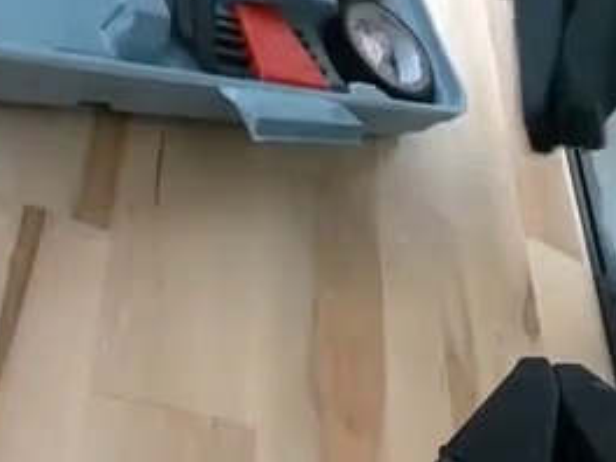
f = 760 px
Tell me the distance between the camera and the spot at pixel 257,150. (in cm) ~24.6 centimeters
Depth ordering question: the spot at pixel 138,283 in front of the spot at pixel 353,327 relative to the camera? yep
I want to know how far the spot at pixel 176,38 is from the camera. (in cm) ~22.9 centimeters
